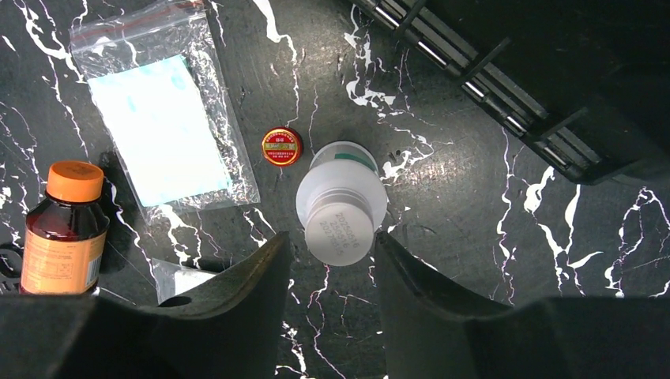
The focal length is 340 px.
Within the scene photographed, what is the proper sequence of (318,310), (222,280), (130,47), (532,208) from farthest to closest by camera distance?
(318,310) → (532,208) → (130,47) → (222,280)

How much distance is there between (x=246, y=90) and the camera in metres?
0.22

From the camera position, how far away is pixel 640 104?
0.09 metres

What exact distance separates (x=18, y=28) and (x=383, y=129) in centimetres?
24.0

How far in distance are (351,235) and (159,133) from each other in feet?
0.52

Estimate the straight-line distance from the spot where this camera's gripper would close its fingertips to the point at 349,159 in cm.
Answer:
4.7

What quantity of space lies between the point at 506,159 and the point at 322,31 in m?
0.14

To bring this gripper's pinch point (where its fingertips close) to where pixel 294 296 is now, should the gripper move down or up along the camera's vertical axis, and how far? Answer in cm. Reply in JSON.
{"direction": "down", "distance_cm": 6.2}

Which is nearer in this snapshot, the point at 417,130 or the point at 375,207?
the point at 375,207

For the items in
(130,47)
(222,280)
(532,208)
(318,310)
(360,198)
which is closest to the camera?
(222,280)

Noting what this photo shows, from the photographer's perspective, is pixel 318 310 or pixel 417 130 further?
pixel 318 310

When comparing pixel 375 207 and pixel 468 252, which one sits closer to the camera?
pixel 375 207

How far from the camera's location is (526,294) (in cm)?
25.7

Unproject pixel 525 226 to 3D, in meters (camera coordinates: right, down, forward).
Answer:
(0.133, 0.023, 0.239)

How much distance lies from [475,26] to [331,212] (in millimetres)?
80

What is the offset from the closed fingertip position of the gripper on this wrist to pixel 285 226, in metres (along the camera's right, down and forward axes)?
(-0.034, 0.005, 0.100)

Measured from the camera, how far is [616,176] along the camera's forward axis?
0.366 feet

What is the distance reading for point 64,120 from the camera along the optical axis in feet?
0.76

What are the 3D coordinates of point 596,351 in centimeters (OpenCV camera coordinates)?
(2.3, 1.4, 3.0)

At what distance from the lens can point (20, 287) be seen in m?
0.23

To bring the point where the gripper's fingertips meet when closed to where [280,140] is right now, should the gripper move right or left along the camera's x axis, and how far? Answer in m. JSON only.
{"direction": "left", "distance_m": 0.034}

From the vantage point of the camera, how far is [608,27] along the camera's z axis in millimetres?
77

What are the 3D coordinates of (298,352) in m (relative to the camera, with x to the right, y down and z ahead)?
(-0.032, 0.135, 0.288)

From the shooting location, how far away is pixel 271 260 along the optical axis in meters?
0.10

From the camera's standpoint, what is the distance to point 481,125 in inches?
8.57

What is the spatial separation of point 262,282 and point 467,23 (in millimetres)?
90
